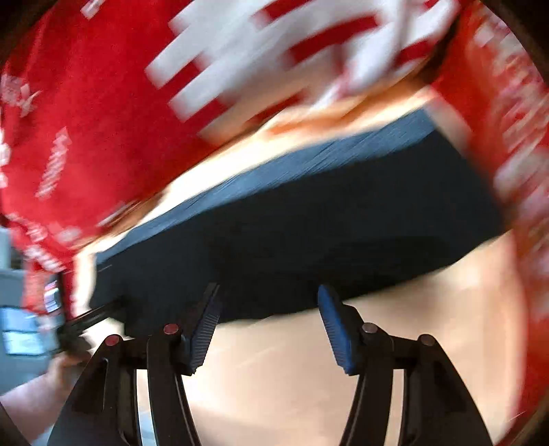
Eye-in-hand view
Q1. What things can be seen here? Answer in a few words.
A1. Dark folded garment, red patterned fabrics, gripper fingers

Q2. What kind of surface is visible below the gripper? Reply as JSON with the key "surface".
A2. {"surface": "a plain, pale beige surface"}

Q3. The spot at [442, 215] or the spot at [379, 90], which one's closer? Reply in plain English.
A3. The spot at [442, 215], I think.

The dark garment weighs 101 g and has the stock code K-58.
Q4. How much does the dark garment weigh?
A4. The dark garment weighs 101 g.

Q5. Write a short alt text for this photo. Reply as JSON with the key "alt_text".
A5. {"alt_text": "A black gripper reaching toward a dark folded garment with a blue-grey band, with red and white patterned fabric around it"}

